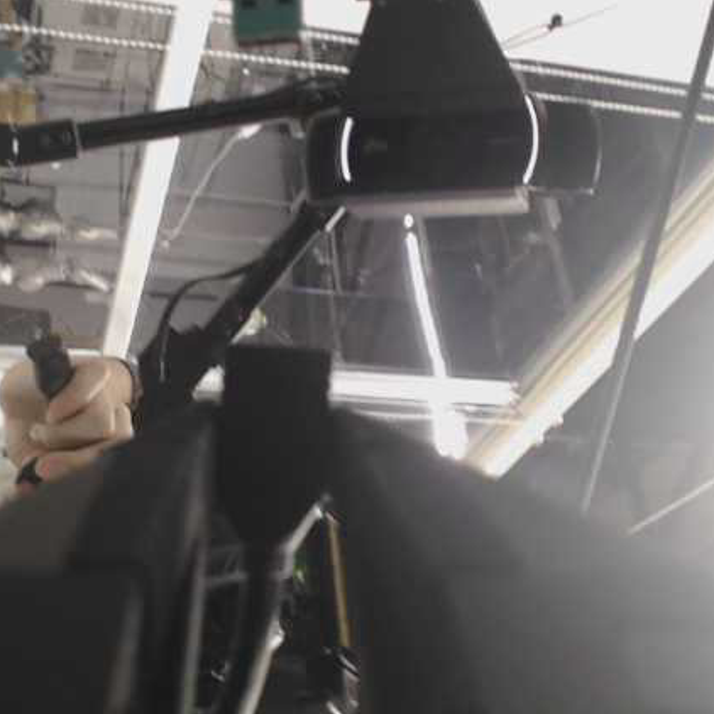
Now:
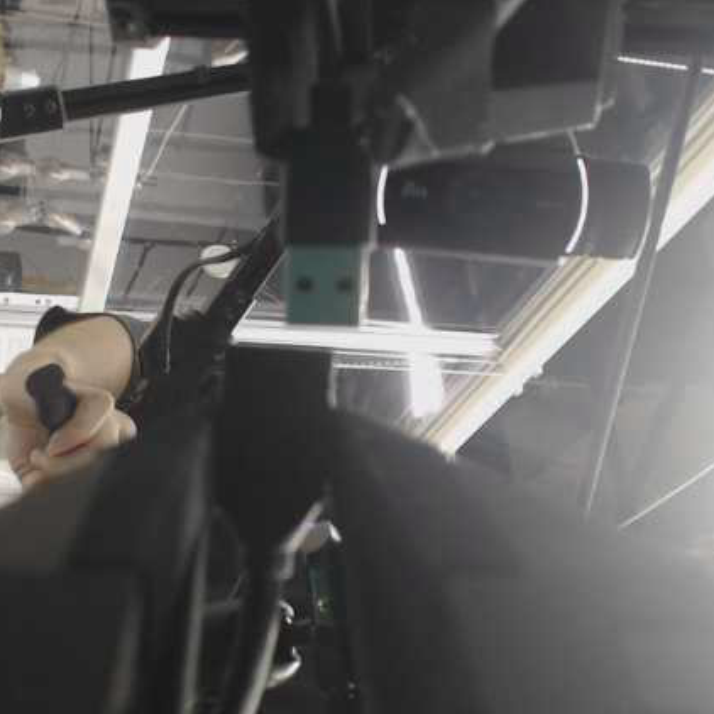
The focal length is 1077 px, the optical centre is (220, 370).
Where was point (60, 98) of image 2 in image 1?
[74, 130]
